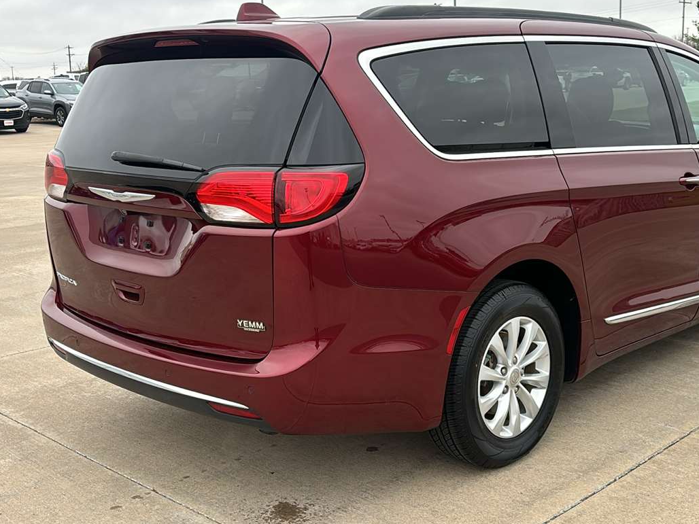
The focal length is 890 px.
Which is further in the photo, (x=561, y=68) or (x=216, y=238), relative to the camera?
(x=561, y=68)

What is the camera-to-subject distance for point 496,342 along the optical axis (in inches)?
131

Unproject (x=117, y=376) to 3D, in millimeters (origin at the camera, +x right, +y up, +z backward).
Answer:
(-858, -425, -3376)

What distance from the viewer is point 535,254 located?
3362mm

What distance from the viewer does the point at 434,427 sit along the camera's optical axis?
3259 mm

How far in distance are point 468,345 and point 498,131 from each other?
84 cm

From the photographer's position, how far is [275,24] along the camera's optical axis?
3201mm

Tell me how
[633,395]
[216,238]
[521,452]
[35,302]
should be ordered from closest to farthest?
1. [216,238]
2. [521,452]
3. [633,395]
4. [35,302]

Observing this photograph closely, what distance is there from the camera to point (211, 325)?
305 cm

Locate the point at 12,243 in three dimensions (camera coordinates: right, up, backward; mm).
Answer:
(-3138, 173, -8539)

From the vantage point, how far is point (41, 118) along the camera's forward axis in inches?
1349

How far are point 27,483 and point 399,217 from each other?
180cm

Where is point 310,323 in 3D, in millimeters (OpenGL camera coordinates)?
(-125, -198, -2895)

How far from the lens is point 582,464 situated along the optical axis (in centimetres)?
345

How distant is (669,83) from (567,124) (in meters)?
0.99

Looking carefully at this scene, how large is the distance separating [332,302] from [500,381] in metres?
0.86

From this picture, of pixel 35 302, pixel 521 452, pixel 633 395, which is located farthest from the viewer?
pixel 35 302

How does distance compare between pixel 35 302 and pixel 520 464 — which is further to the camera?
pixel 35 302

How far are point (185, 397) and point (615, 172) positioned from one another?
6.62ft

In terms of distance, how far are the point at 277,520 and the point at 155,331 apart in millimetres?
797

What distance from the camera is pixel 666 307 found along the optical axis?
4.12 metres

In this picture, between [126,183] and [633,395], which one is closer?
[126,183]

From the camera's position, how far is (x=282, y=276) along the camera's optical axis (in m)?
2.86
